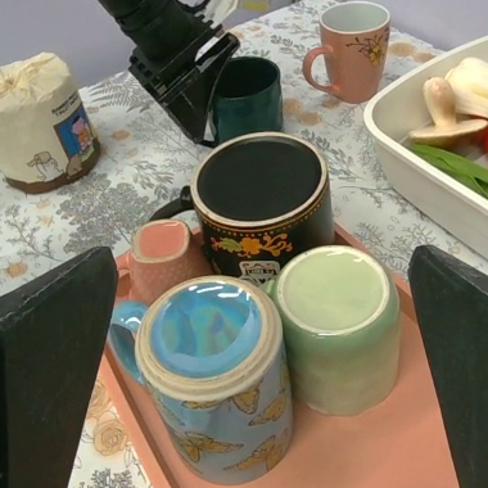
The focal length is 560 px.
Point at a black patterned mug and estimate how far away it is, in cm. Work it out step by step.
Pixel: (257, 195)
Edge pixels: (212, 263), (316, 148)
Size in pixels = √((316 - 212)² + (263 - 148)²) = 155 px
Real size ≈ 11.7 cm
Distance from the camera = focal length · real size / size in pixels = 560 · 11.7 / 155 = 42.3 cm
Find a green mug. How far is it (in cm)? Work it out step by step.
Pixel: (333, 292)
Edge pixels: (319, 248), (364, 410)
Size in pixels = √((364 - 319)² + (410 - 248)²) = 168 px
Real size ≈ 11.4 cm
Distance from the camera = focal length · real size / size in pixels = 560 · 11.4 / 168 = 38.0 cm
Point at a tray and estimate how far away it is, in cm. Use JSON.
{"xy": [378, 450], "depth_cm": 36.5}
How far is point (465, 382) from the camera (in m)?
0.11
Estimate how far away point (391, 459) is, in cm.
36.0
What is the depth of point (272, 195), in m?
0.40
